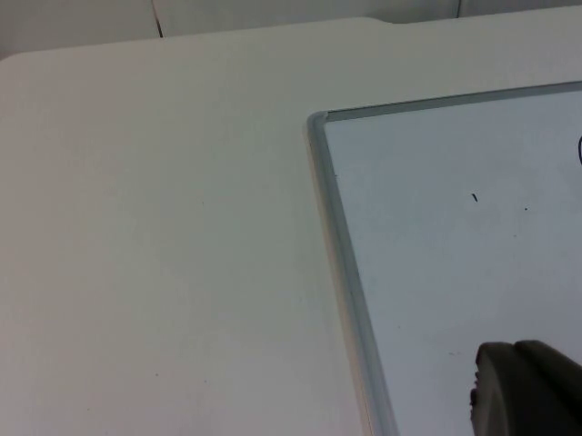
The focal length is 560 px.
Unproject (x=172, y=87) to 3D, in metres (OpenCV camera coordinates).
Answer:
(-0.143, -0.165, 0.657)

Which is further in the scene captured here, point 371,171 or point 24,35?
point 24,35

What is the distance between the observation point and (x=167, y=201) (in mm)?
534

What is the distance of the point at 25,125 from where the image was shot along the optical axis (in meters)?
0.617

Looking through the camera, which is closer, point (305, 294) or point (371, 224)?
point (305, 294)

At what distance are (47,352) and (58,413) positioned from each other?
0.174ft

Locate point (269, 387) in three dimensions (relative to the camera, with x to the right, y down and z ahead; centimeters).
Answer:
(-1.8, 11.6, 40.6)

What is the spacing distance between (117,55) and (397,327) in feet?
1.646

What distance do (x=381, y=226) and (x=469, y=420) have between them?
182mm

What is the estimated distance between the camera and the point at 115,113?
626 millimetres

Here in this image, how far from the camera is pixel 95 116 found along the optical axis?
2.049ft

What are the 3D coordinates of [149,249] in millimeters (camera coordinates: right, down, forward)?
(-129, 19, 496)

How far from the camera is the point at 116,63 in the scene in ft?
2.280

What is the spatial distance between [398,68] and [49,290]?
0.451 meters

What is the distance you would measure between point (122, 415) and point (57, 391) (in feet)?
0.180

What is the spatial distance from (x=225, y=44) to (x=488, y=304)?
467mm

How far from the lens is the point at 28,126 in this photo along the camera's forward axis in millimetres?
616

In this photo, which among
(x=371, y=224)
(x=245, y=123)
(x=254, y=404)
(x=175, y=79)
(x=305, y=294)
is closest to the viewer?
(x=254, y=404)

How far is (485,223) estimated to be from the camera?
496 millimetres

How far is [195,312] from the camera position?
1.481ft

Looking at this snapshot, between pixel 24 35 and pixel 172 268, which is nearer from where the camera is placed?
pixel 172 268

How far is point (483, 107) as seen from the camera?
0.604 m

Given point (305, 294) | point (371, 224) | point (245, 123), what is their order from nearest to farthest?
point (305, 294) < point (371, 224) < point (245, 123)
